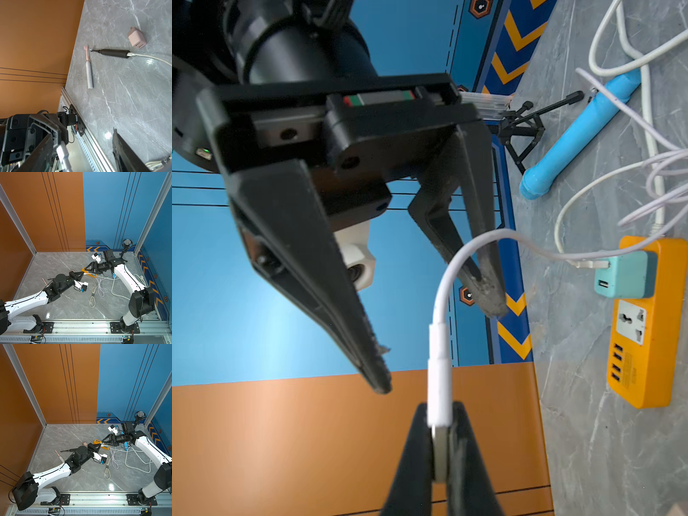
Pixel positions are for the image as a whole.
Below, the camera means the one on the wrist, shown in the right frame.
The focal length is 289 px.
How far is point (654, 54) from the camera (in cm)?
28.4
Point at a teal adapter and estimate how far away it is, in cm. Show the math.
Location: (626, 275)
Opposite edges: (625, 254), (625, 298)
Span in the image = 298 − 254 = 44 px
Actual span ≈ 3.8 cm
Distance = focal length × actual span ÷ span in the image = 289 × 3.8 ÷ 44 = 25.0 cm
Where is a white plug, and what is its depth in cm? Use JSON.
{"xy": [438, 379], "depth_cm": 8.4}
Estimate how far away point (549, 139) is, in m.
0.502
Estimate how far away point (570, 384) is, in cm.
44.4
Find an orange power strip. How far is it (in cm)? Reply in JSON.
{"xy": [645, 340], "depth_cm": 27.6}
